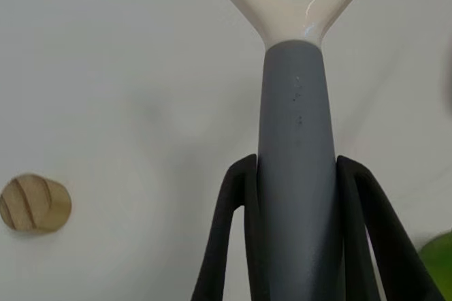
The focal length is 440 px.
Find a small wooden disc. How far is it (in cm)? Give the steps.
Location: (35, 199)
Opposite edges: (32, 231), (38, 176)
Size in pixels = √((38 - 32)² + (231 - 176)²) = 55 px
Physical size ≈ 3.1 cm
Distance from the camera = focal length × physical size / size in pixels = 440 × 3.1 / 55 = 24.8 cm
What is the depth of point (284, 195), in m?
0.11
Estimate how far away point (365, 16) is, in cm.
25.9
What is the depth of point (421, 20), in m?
0.25
